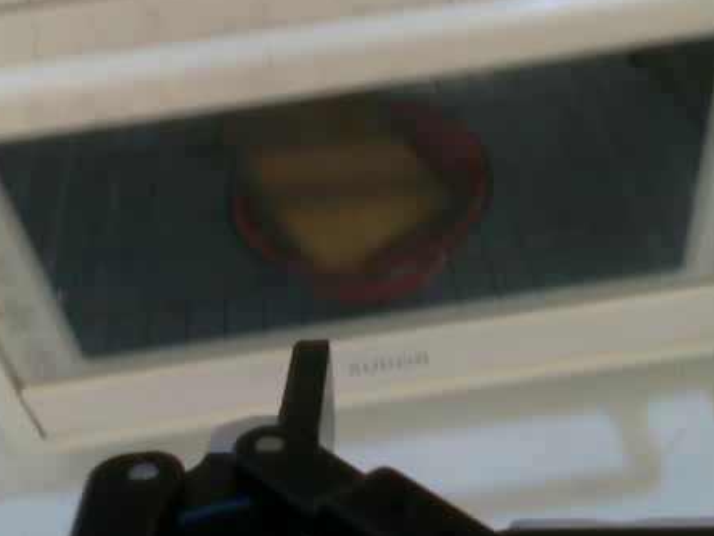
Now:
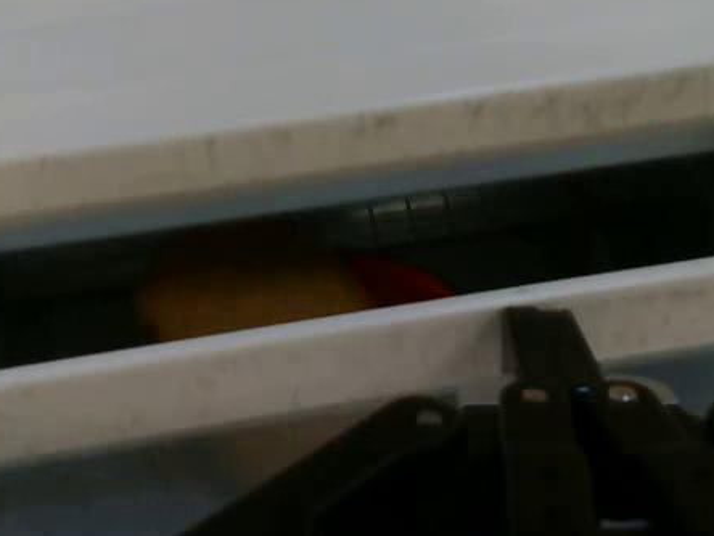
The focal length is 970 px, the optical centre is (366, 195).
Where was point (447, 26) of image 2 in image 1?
out of view
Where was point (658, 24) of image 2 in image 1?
out of view
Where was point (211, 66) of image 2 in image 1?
out of view
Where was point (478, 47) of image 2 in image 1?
out of view
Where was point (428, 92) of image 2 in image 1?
out of view
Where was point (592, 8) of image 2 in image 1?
out of view
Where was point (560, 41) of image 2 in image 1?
out of view
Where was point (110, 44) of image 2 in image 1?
out of view
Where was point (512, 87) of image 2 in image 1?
out of view
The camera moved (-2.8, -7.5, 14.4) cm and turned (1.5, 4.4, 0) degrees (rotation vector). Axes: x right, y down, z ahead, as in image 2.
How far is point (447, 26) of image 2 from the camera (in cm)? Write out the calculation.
In image 1: out of view, so can't triangulate
Depth ≈ 24.2 cm
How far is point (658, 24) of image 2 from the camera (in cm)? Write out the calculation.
In image 1: out of view, so can't triangulate
Depth ≈ 23.7 cm
